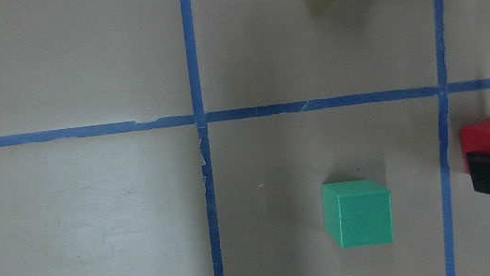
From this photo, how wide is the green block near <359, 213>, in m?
0.064 m

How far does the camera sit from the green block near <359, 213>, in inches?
15.5 in

